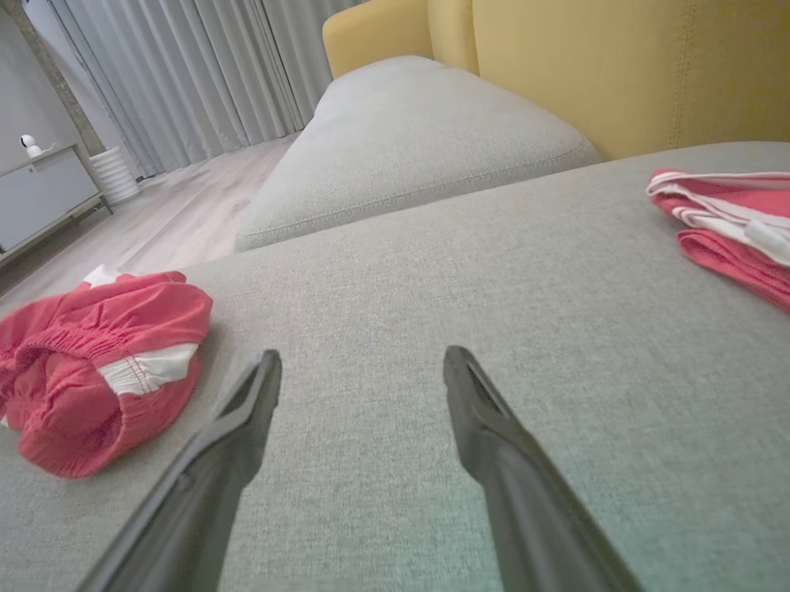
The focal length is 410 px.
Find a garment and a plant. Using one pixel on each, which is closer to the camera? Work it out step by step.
Garment: pixel (80, 372), depth: about 20.7 cm
Plant: pixel (83, 126), depth: about 290.9 cm
Comparison: 20.7 < 290.9
Closer to the camera: garment
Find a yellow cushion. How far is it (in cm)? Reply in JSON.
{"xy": [457, 25], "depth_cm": 139.9}
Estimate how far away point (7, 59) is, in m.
2.530
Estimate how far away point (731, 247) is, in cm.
20.3
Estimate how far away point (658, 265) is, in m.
0.223
